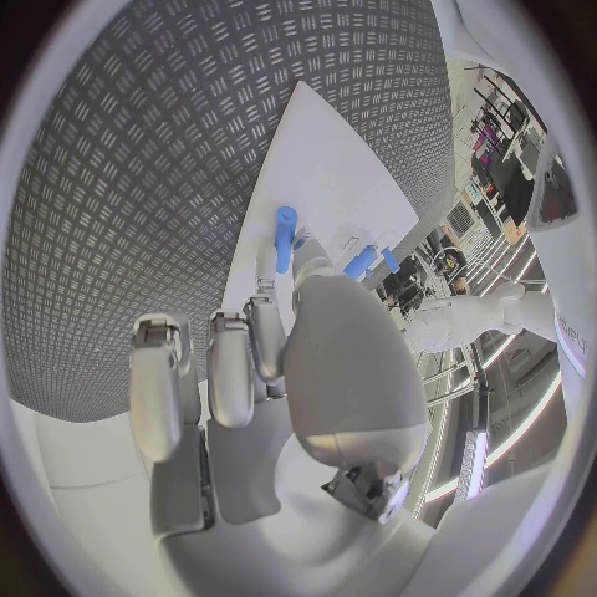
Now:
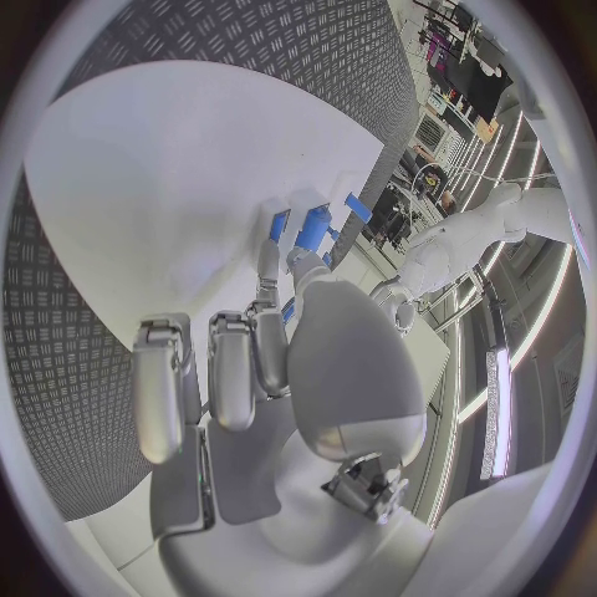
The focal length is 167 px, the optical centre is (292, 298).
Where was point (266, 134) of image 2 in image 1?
[366, 190]
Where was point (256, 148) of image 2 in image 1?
[359, 194]
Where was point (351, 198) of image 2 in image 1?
[387, 250]
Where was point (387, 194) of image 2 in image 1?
[408, 263]
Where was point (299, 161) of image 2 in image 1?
[371, 211]
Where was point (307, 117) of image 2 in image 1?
[385, 188]
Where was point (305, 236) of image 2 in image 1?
[358, 261]
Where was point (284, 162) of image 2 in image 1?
[365, 208]
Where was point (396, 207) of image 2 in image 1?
[413, 277]
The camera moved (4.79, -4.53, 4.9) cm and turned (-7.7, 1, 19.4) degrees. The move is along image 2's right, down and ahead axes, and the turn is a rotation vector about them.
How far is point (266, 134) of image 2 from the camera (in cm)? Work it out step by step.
In image 1: (366, 190)
Lens distortion: too large to triangulate
Depth by eye ≈ 7.5 cm
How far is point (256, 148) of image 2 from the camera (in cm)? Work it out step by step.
In image 1: (359, 194)
Lens distortion: too large to triangulate
Depth by eye ≈ 7.6 cm
